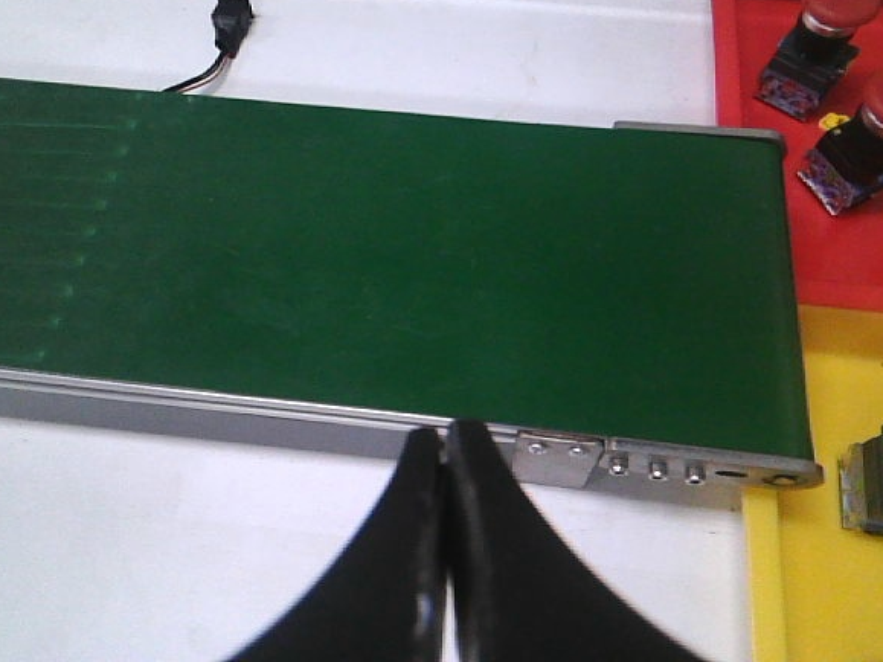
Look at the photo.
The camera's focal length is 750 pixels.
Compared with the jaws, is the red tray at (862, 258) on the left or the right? Looks like right.
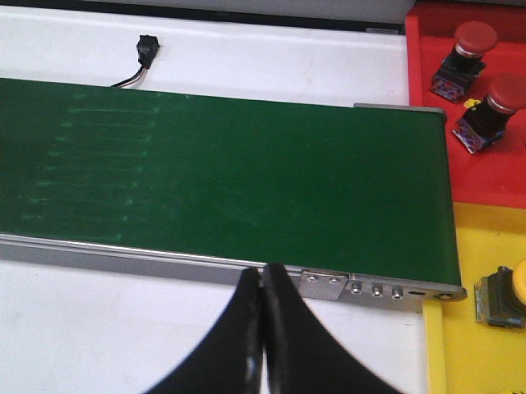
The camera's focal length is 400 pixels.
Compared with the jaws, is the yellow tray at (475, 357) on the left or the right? Looks like right.
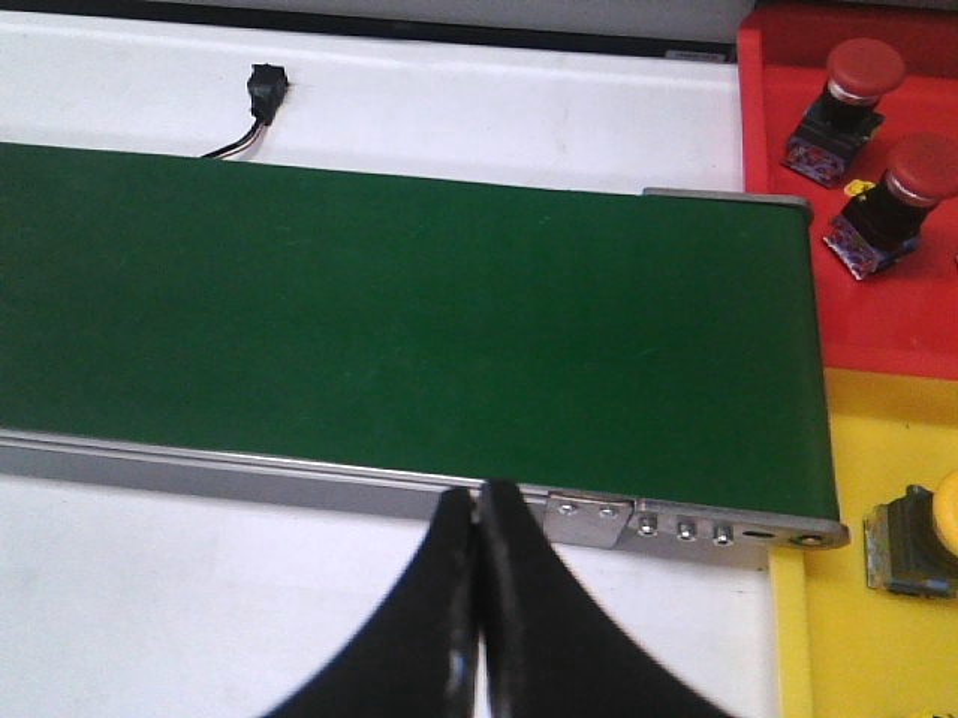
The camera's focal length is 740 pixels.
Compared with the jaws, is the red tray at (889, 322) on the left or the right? Looks like right.
